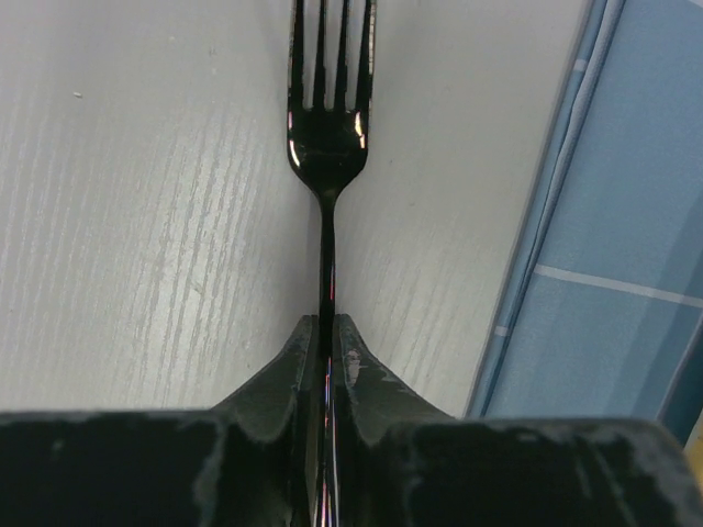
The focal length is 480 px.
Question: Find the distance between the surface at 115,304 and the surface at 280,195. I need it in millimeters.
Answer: 61 mm.

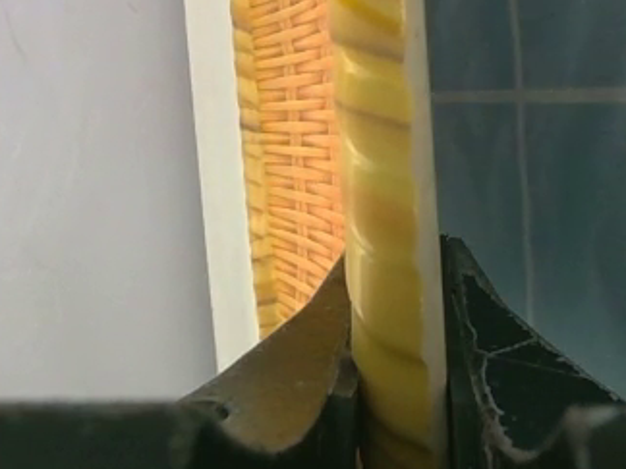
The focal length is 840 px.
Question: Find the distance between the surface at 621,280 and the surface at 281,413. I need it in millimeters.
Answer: 82 mm.

